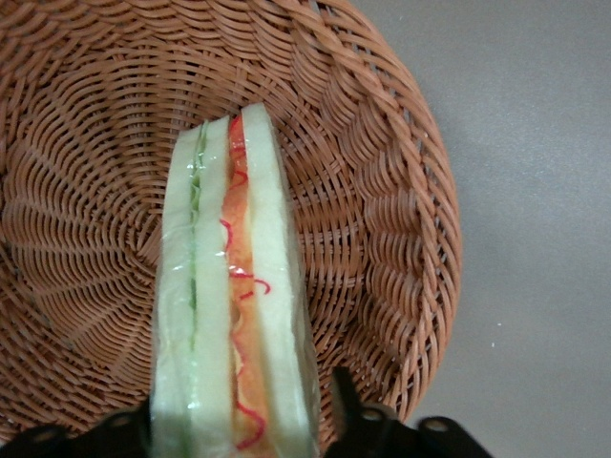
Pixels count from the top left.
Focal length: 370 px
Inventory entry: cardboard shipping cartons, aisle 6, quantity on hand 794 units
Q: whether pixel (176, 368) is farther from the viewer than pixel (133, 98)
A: no
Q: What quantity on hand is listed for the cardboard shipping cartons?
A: The quantity on hand is 794 units.
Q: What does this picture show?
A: A sandwich in clear wrapping is held between dark gripper fingers over a round brown wicker basket.
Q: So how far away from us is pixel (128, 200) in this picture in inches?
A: ~8.2 in
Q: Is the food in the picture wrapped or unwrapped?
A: Wrapped in clear plastic
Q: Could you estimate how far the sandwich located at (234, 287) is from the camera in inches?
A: ~5.1 in
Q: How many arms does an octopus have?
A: An octopus has eight arms.
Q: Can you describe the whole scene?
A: A round, brown woven basket sits on a plain grey surface. A sandwich with white bread and green, orange and red filling, wrapped in clear plastic, is in front of it. The dark fingers of a gripper are visible at the bottom edge, on either side of the sandwich.
